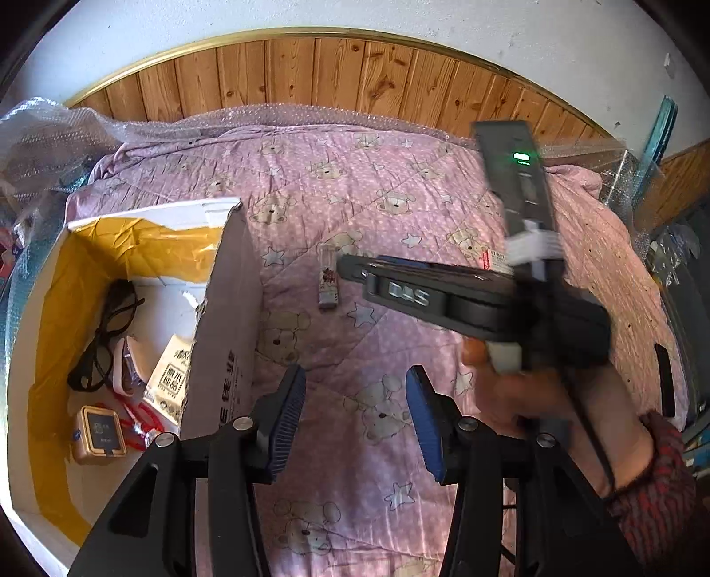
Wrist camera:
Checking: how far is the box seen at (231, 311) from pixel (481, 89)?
627mm
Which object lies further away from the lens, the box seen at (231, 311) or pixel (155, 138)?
pixel (155, 138)
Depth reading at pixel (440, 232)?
355mm
